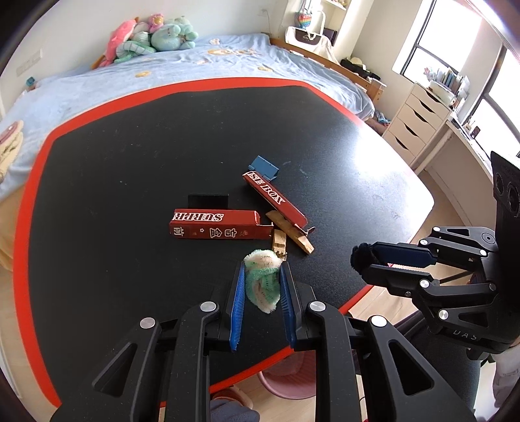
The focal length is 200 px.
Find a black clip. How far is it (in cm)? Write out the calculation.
Position in the image: (208, 200)
Endpoints: (187, 201), (228, 202)
Size in the image = √((228 − 187)² + (202 − 201)²) = 41 px
True size ≈ 3.9 cm
Distance = focal length × true size / size in the image = 200 × 3.9 / 41 = 19.0 cm
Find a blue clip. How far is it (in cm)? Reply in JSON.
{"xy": [265, 167], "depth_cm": 23.0}
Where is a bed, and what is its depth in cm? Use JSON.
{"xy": [162, 75], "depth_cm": 52.4}
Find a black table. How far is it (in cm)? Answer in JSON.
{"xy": [130, 162], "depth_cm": 20.8}
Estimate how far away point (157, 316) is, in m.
0.133
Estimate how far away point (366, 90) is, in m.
0.759
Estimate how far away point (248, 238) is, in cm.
18.6
